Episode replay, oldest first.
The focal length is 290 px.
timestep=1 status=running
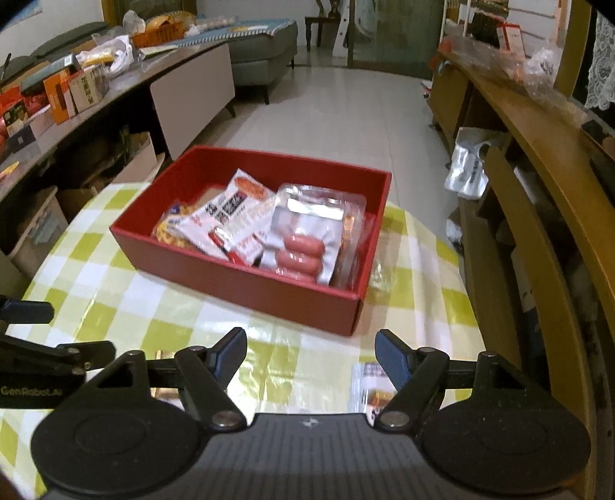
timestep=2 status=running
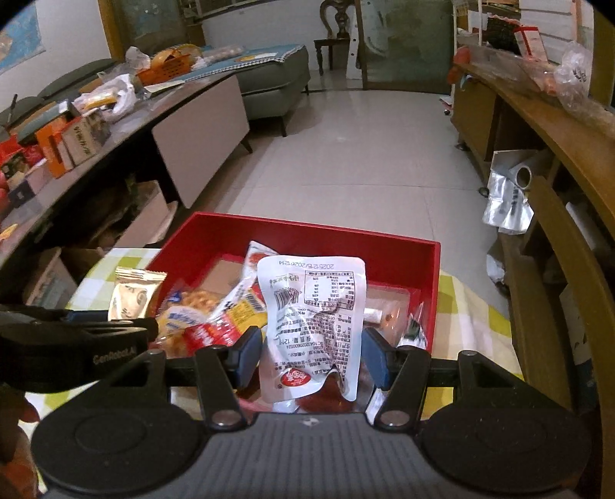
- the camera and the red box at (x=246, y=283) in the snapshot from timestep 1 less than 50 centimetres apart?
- yes
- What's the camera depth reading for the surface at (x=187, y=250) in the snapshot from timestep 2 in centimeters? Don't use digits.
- thirty-two centimetres
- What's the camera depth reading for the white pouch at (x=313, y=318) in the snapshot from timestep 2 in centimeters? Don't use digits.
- fourteen centimetres
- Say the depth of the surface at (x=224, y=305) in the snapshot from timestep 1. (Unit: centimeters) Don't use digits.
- twenty-nine centimetres
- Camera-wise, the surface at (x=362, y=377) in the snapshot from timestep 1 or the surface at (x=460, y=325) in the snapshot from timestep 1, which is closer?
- the surface at (x=362, y=377) in the snapshot from timestep 1
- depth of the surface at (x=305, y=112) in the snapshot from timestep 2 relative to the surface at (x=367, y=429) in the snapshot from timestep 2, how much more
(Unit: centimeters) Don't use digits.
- one hundred fifty centimetres
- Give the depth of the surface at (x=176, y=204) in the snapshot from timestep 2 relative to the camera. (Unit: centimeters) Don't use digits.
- seventy-three centimetres
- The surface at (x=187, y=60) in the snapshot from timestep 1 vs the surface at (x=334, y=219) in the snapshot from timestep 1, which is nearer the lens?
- the surface at (x=334, y=219) in the snapshot from timestep 1
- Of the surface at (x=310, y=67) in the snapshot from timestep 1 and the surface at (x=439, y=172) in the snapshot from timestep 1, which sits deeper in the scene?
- the surface at (x=310, y=67) in the snapshot from timestep 1
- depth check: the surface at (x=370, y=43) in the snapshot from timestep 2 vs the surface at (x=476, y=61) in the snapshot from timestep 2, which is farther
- the surface at (x=370, y=43) in the snapshot from timestep 2
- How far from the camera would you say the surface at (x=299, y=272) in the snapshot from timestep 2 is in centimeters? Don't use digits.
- fifteen centimetres
